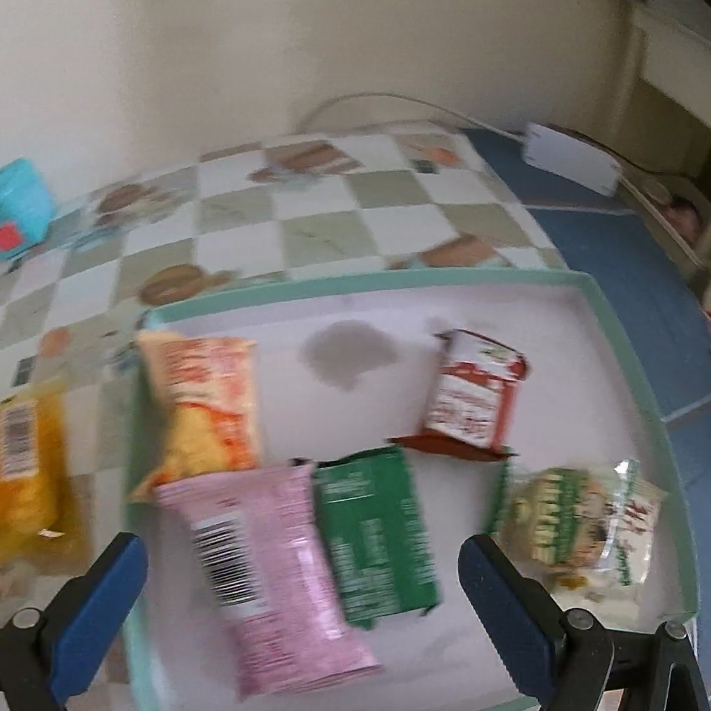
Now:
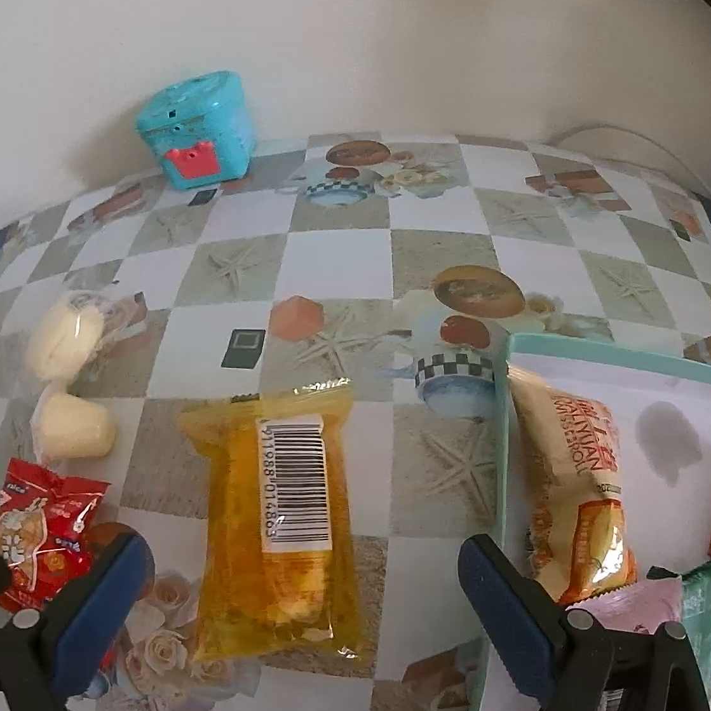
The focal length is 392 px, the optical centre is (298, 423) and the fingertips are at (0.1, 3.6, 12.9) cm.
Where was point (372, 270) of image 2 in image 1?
[101, 294]
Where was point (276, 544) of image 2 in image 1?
[5, 476]
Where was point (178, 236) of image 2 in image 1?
out of view
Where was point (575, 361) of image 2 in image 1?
[225, 313]
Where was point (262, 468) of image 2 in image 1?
out of view
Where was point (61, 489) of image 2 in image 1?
out of view
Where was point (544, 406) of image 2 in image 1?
[153, 353]
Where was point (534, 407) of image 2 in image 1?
[148, 356]
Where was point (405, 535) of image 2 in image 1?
[104, 469]
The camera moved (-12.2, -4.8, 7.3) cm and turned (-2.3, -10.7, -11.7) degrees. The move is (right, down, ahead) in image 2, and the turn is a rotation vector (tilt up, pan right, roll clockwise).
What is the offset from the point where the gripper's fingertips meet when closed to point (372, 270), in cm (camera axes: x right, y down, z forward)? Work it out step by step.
Same point in image 1: (101, 294)
Lens distortion: too large to triangulate
Depth: about 21.4 cm
Right of the camera: about 4.3 cm
Down from the camera: about -8.9 cm
From the fingertips = (right, down, depth) - fingertips = (4.3, -8.9, 21.4) - (0.1, 3.6, 12.9) = (4.2, -12.5, 8.5) cm
Between the fingers? no
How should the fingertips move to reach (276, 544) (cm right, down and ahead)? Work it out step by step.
Same point in image 1: (5, 476)
Lens distortion: too large to triangulate
Depth: about 12.7 cm
Right of the camera: about -0.8 cm
Down from the camera: about 4.1 cm
From the fingertips = (right, down, depth) - fingertips = (-0.8, 4.1, 12.7) - (0.1, 3.6, 12.9) = (-0.9, 0.5, -0.2) cm
Between the fingers? yes
